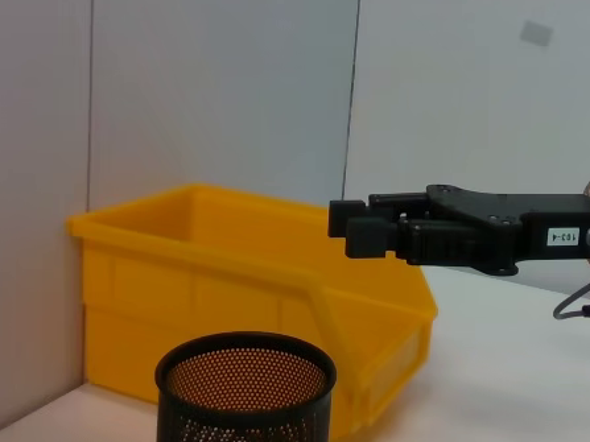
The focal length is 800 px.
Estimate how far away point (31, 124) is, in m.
0.485
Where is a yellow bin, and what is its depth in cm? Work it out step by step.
Location: (196, 260)
Endpoints: (84, 274), (428, 342)
Span in pixels = √((428 − 84)² + (342 − 274)²) = 351 px
Real span ≈ 23.7 cm
Depth = focal length × real span ÷ span in pixels = 800 × 23.7 ÷ 351 = 54.0 cm
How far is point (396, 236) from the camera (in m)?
0.424
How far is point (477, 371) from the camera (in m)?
0.634
